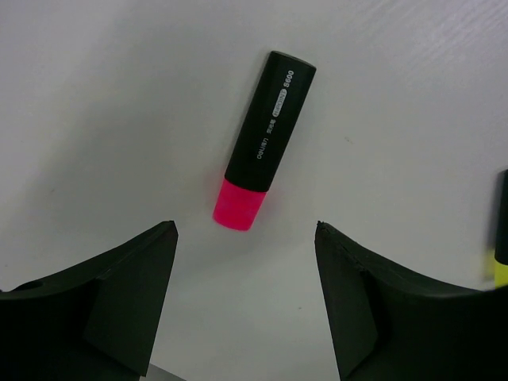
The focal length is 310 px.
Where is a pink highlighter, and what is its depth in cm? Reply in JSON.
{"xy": [286, 77], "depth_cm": 15.0}
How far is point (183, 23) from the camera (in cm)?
14.7
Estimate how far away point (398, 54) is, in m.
0.153
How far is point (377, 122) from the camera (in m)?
0.172
